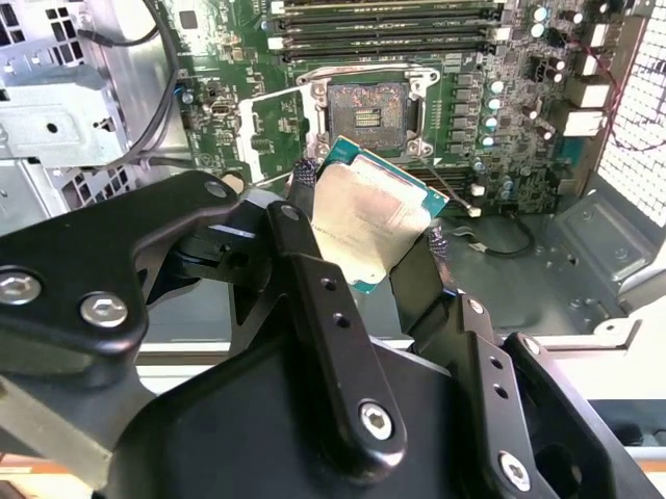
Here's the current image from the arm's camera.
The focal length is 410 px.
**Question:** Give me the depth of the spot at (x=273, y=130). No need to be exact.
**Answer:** 32 centimeters

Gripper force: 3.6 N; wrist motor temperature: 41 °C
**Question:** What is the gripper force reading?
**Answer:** 3.6 N

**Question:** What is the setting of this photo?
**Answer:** It shows the inside of an open computer case with a green circuit board.

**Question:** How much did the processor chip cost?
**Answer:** The photo can't tell me that.

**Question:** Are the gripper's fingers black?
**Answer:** Yes, they are black.

